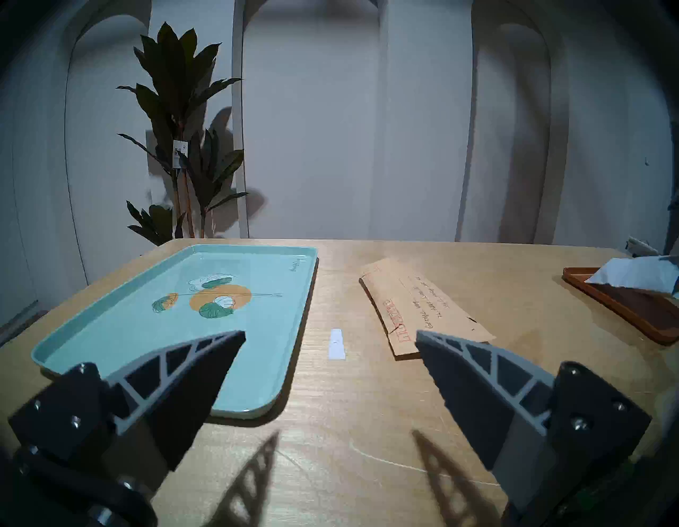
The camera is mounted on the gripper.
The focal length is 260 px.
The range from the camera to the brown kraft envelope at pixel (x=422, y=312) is 25.5 cm.
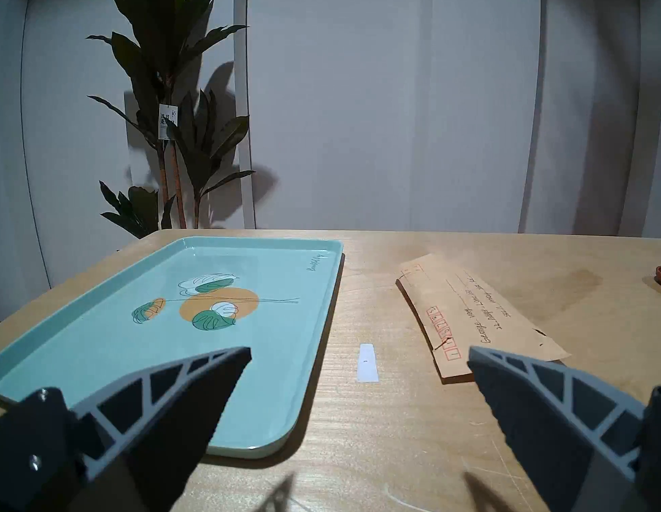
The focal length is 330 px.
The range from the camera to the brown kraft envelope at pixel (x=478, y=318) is 24.7 cm.
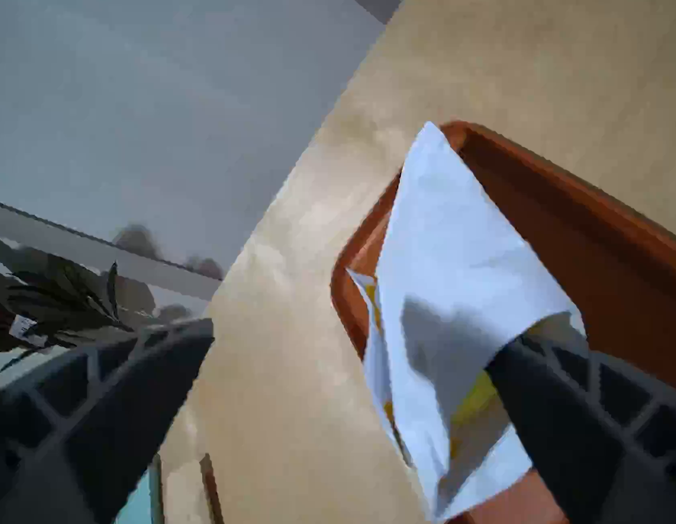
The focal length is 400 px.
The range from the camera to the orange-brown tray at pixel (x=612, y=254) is 17.5 cm.
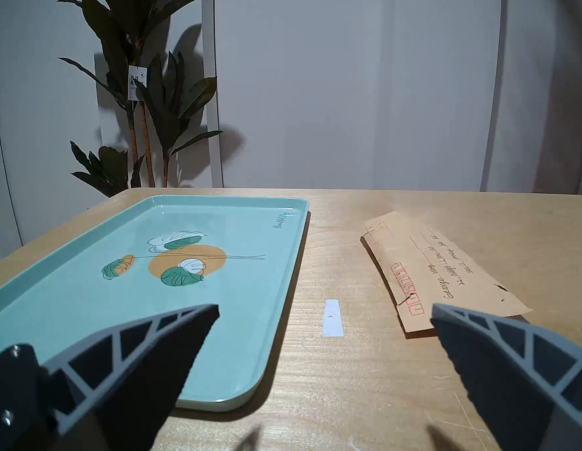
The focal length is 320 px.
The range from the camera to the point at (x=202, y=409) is 16.9 cm.
